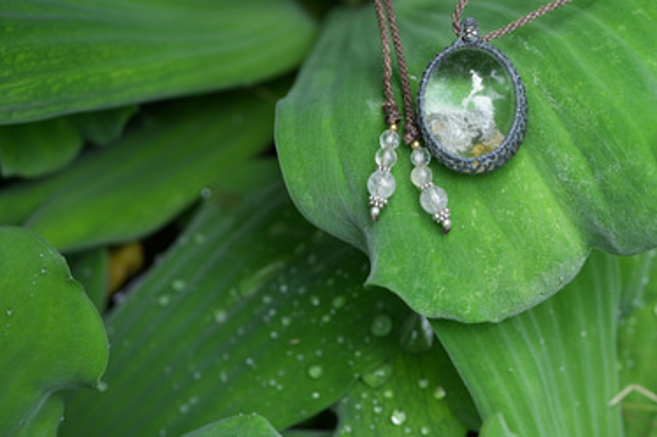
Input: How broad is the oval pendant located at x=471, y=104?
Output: 26 mm
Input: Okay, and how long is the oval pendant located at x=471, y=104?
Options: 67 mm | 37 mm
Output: 37 mm
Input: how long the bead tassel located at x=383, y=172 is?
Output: 22 mm
